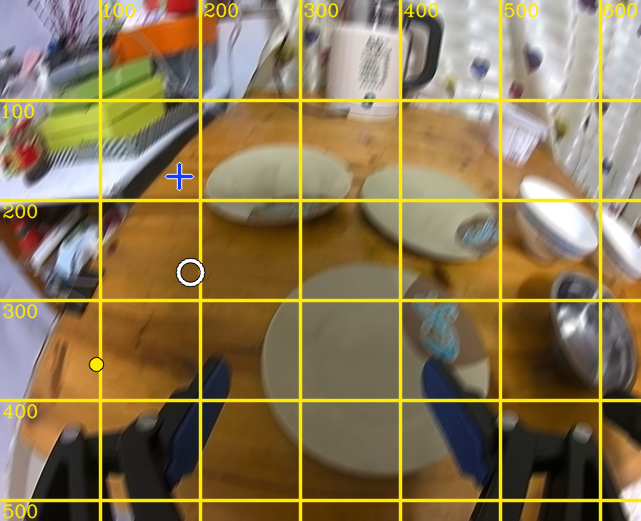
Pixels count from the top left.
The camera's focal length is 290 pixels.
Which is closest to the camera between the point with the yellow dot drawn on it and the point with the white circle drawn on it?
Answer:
The point with the yellow dot drawn on it
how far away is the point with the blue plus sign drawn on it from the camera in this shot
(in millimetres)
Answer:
330 millimetres
